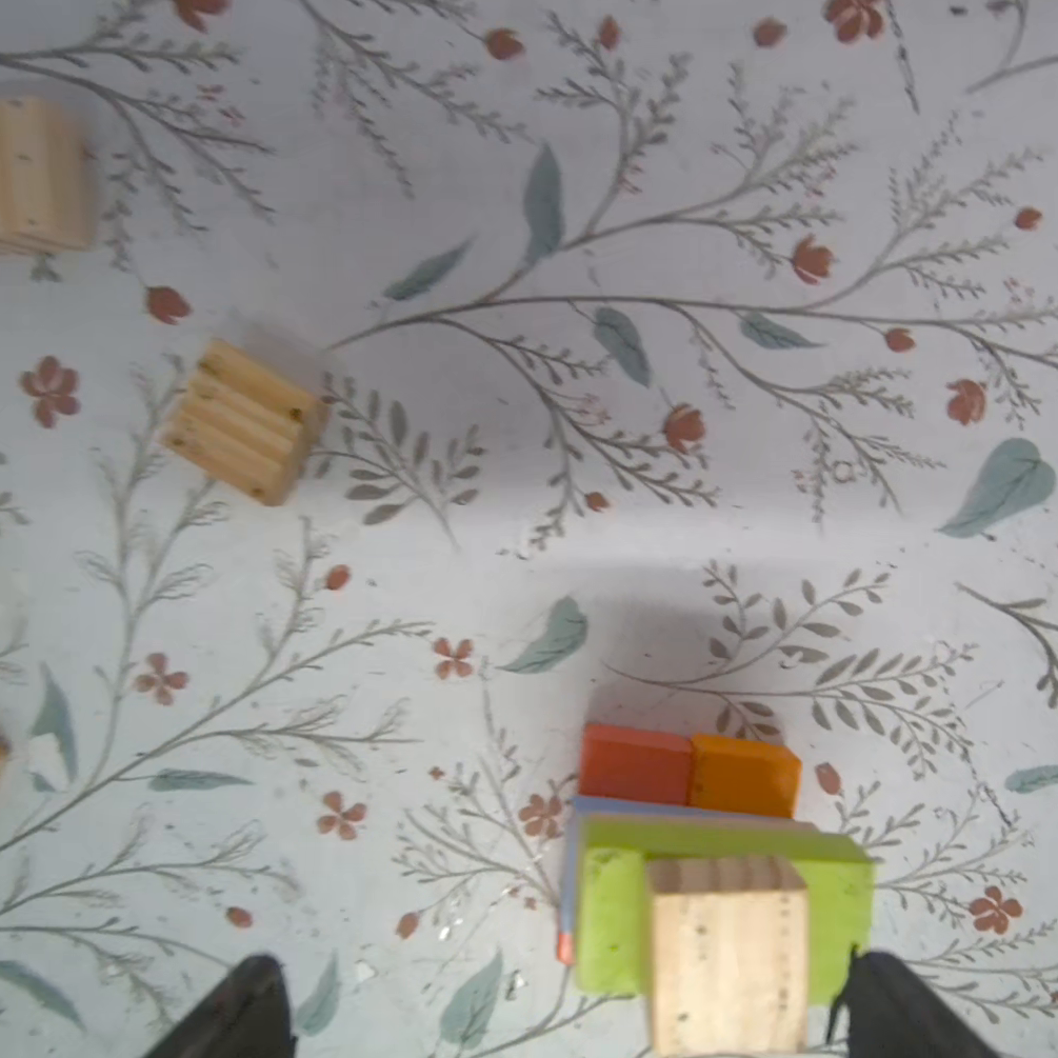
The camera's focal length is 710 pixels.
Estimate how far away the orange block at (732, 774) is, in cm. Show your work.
Physical size ≈ 2.9 cm
Endpoints: (692, 770), (798, 782)
Size in pixels = sqrt((798 - 692)^2 + (782 - 770)^2) = 107 px
Depth = focal length * physical size / size in pixels = 710 * 2.9 / 107 = 19.2 cm
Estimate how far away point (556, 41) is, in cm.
18.7
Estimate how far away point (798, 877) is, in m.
0.134
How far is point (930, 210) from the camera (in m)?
0.190
